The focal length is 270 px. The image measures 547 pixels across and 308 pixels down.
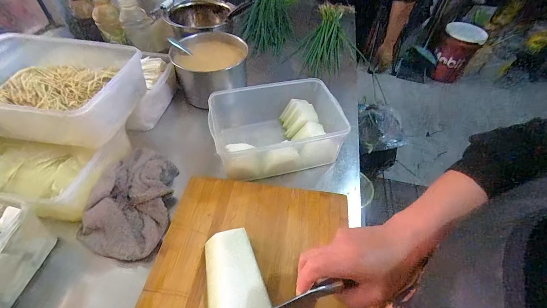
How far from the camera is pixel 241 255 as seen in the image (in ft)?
1.29

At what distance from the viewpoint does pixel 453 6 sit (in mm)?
2116

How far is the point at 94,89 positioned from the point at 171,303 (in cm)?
42.2

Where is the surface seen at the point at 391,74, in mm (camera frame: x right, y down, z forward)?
(923, -616, 2082)

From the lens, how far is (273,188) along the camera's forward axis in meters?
0.52

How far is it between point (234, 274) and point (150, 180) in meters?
0.27

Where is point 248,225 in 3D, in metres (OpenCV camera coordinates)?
(-0.044, 0.125, 0.468)

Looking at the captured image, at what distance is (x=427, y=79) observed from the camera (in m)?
2.35

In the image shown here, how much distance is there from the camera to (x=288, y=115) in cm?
66.1

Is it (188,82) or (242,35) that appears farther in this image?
(242,35)

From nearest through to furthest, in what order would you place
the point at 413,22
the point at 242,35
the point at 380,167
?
the point at 242,35 < the point at 380,167 < the point at 413,22

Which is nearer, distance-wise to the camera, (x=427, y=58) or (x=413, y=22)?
(x=413, y=22)

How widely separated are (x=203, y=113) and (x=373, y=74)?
1614 mm

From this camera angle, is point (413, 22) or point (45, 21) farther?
point (413, 22)

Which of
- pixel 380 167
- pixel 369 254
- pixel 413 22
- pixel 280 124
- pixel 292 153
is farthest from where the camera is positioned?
pixel 413 22

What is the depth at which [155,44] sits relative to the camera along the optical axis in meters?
0.72

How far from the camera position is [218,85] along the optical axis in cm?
68.4

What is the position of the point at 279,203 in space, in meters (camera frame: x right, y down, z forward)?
(0.011, 0.092, 0.494)

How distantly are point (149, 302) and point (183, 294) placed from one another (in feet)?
0.15

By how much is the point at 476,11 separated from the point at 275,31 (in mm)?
2163

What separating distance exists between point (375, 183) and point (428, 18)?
1492 mm

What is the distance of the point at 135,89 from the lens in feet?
1.84

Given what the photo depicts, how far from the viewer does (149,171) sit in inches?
21.01
